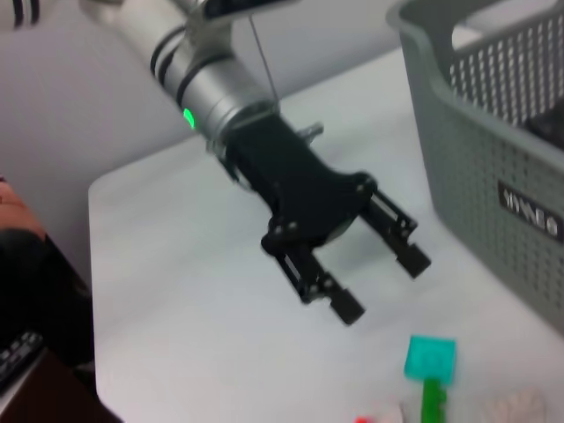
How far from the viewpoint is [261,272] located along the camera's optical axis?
50.8cm

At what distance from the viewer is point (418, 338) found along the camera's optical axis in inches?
15.27

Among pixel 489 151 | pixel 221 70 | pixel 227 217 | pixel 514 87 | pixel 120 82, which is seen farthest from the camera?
pixel 120 82

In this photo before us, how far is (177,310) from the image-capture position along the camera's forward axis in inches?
19.83

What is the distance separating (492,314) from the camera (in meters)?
0.397

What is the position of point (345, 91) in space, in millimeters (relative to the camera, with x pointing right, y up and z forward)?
(81, 171, 742)

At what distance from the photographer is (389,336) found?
1.340 feet

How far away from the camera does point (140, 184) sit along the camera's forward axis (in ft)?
2.331

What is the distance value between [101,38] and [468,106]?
53.7cm

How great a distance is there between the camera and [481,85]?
48.4 centimetres

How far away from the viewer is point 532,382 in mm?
348

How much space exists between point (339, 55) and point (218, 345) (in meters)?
0.521

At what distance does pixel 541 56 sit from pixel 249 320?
1.162 ft

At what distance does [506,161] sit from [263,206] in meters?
0.313

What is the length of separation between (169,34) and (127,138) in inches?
17.00

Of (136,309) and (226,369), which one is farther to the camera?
(136,309)

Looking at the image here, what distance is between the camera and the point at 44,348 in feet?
2.681

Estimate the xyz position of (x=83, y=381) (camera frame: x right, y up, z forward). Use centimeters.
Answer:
(-33.5, -27.4, 88.6)

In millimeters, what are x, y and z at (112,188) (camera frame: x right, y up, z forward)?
(-237, 36, 727)

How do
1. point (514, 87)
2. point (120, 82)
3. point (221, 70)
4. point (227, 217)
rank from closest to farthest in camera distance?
point (221, 70) < point (514, 87) < point (227, 217) < point (120, 82)

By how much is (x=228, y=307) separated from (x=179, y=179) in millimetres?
258

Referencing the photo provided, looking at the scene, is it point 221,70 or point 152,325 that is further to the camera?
point 152,325
